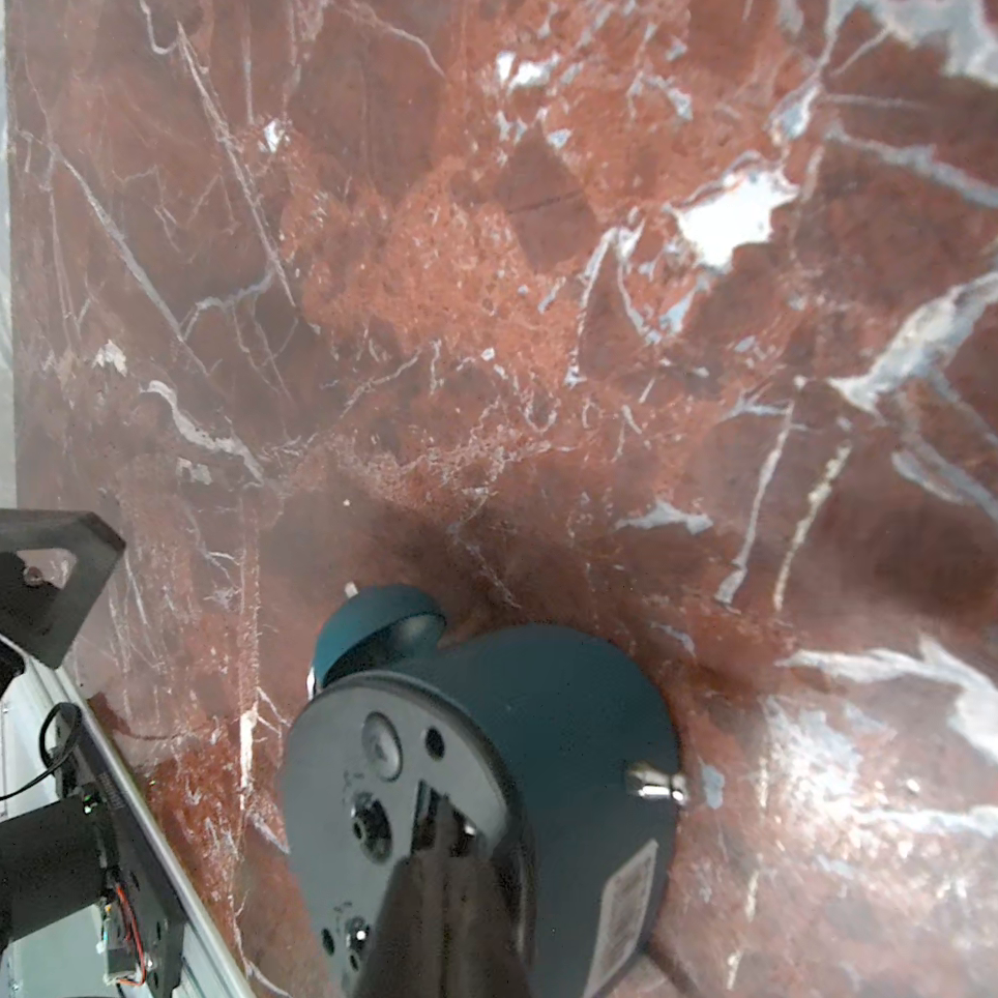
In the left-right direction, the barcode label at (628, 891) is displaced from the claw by 1.5 inches to the right.
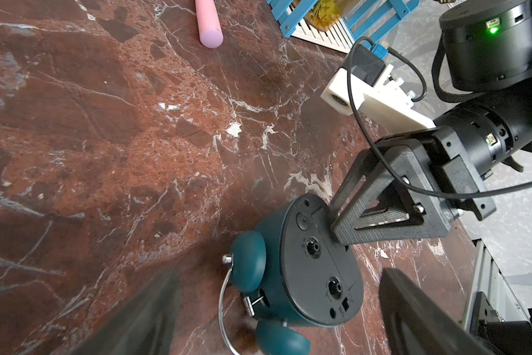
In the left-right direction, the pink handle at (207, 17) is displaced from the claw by 3.1 inches to the left.
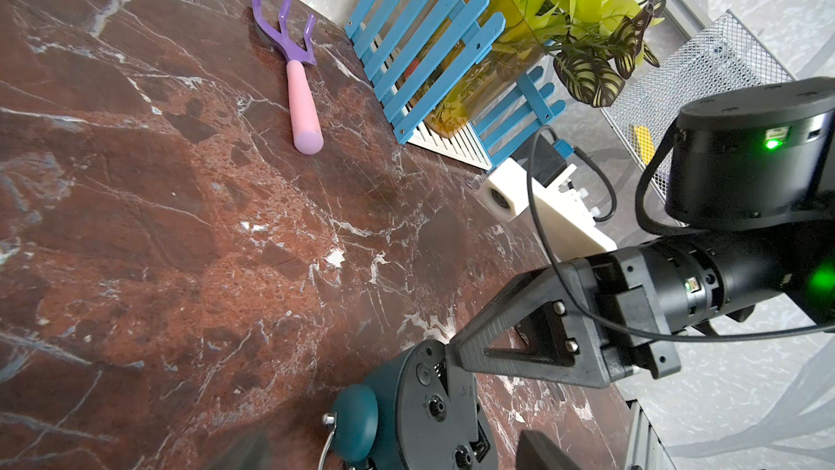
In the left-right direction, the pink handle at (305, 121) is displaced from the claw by 2.9 inches to the left.
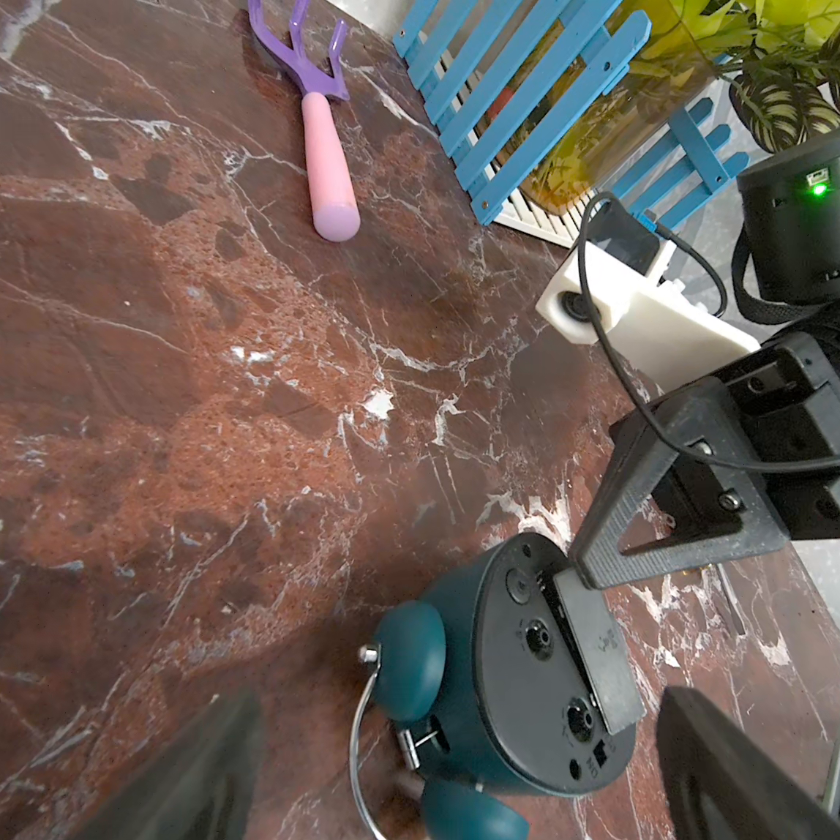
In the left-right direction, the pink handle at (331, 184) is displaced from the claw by 2.8 inches to the left.
